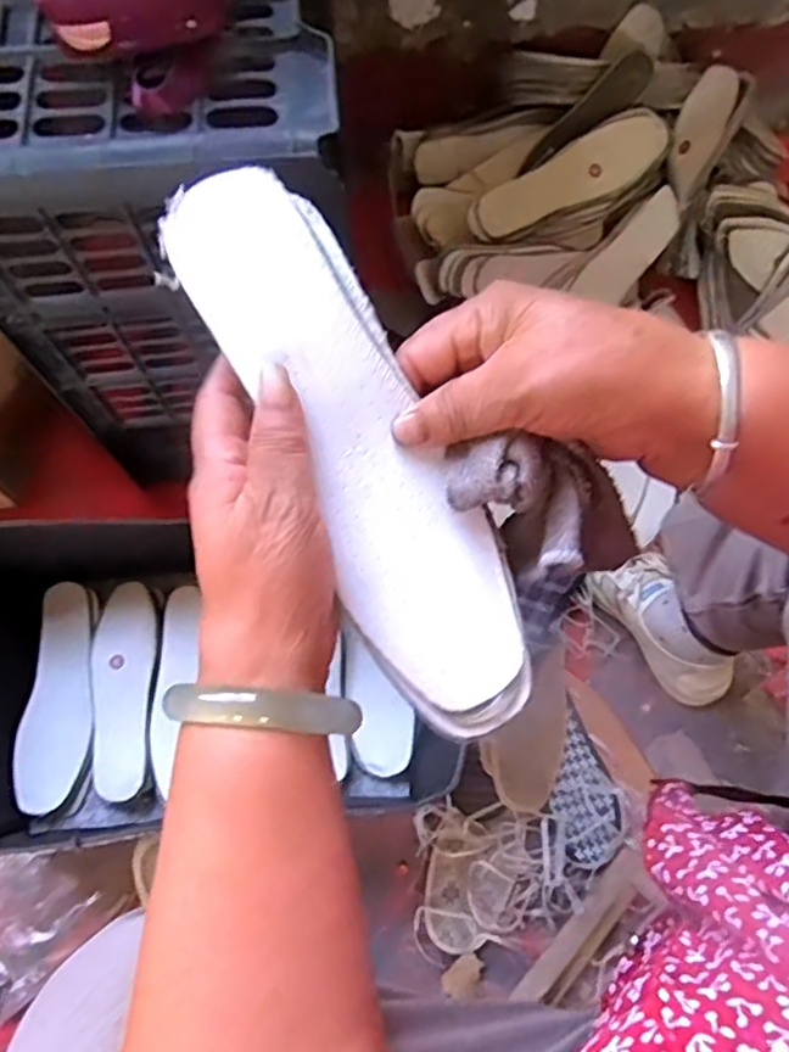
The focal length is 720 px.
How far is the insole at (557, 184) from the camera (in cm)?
87.6
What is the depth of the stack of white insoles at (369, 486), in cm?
29.1
